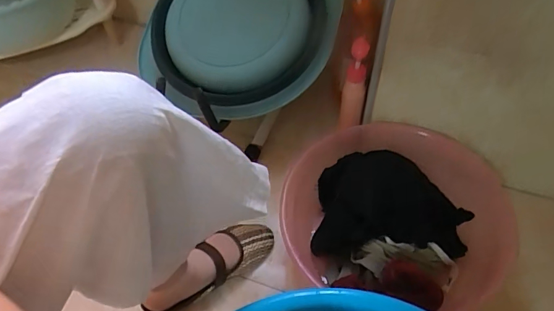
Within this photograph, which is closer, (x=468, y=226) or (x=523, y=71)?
(x=523, y=71)

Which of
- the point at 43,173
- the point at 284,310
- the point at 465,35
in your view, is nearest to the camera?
the point at 43,173

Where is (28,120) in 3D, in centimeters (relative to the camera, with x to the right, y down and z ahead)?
(-17.4, -2.5, 28.8)

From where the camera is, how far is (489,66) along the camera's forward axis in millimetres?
623

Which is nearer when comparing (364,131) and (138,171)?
(138,171)

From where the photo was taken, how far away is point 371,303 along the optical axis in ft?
1.704

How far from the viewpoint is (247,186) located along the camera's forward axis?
1.470 feet

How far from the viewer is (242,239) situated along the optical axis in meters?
0.720

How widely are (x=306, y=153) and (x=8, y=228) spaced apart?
0.498m

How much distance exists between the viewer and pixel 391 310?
1.697 ft

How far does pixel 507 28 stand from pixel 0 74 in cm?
120.7

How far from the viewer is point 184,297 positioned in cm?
64.2

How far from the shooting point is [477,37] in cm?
60.5

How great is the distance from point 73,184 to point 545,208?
799 millimetres

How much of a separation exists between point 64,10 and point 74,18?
28 millimetres

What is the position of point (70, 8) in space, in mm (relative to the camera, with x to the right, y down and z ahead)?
(-513, -367, 1023)

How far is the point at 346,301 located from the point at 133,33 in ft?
3.101

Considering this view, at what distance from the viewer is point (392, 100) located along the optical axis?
2.420ft

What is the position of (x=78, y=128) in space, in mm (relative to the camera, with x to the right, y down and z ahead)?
(-138, -19, 286)

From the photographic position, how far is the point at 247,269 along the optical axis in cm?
70.6

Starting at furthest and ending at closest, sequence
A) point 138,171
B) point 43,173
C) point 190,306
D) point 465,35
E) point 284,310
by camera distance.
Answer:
point 190,306
point 465,35
point 284,310
point 138,171
point 43,173

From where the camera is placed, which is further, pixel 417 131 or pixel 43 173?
pixel 417 131

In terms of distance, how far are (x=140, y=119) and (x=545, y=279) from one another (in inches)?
29.07
